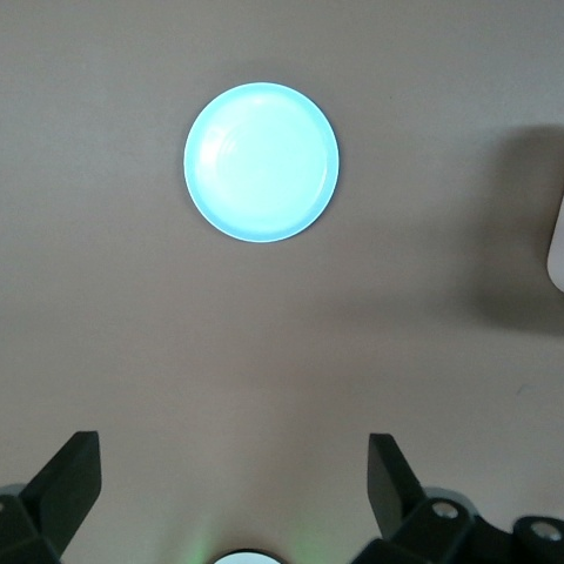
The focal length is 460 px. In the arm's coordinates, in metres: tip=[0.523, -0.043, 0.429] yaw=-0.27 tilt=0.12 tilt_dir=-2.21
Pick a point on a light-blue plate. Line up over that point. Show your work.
Light-blue plate: pixel (262, 153)
Going straight down, the gripper lands at: (268, 269)
Gap right in the picture: about -0.004 m
Gap up in the picture: about 0.144 m
Picture right, in the arm's axes = (cos(yaw), sin(yaw)) = (cos(-0.27), sin(-0.27)) = (0.964, -0.267)
Picture up, in the arm's axes = (-sin(yaw), cos(yaw)) = (0.267, 0.964)
Move = gap right * picture right + gap up * picture up = -0.004 * (0.964, -0.267) + 0.144 * (0.267, 0.964) = (0.035, 0.140) m
Target = tip + move = (0.523, -0.043) + (0.035, 0.140) = (0.558, 0.097) m
Distance to move = sqrt(0.035^2 + 0.140^2) = 0.144 m
Lined up before moving (within 0.02 m)? 0.144 >= 0.02, so no
